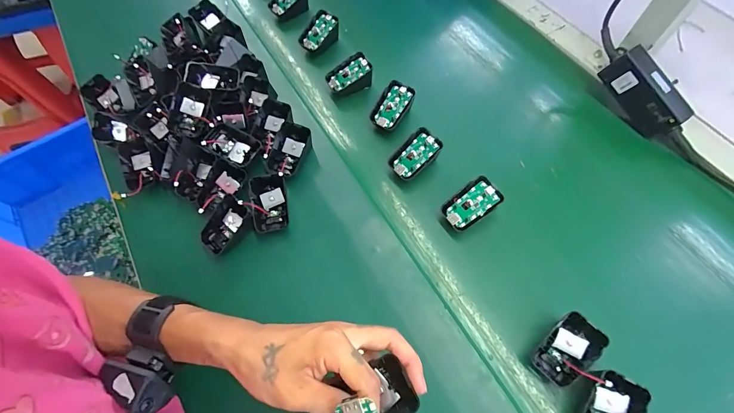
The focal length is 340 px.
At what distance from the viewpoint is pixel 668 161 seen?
0.473m

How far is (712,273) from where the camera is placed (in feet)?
1.335

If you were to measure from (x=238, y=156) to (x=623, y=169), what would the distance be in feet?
1.765

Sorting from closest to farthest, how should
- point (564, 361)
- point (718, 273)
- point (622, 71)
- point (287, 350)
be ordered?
point (287, 350) → point (564, 361) → point (718, 273) → point (622, 71)

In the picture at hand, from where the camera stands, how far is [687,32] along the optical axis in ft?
1.814

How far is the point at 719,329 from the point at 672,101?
0.277m

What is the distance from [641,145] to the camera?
49.0 cm

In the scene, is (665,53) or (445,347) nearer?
(445,347)

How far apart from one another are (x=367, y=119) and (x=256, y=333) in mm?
341

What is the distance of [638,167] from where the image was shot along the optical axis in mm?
485

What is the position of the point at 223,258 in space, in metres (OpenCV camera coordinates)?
(-0.179, 0.065, 0.429)

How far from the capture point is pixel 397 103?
0.488 meters

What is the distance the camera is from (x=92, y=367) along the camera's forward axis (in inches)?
11.47

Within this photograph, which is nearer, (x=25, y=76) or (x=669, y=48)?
(x=669, y=48)

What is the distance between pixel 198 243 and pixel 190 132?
0.529 feet

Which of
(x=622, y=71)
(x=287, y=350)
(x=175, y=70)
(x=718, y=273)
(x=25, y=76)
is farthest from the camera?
(x=25, y=76)

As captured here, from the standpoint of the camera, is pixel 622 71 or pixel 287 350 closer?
pixel 287 350

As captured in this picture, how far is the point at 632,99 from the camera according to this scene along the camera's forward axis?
0.467m

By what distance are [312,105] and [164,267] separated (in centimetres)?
30.2

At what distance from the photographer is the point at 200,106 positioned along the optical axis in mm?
497

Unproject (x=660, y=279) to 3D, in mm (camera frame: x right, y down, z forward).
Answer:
(367, 91, 432)

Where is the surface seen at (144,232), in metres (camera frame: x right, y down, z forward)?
(-0.284, 0.033, 0.440)

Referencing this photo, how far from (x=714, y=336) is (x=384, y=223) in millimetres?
386
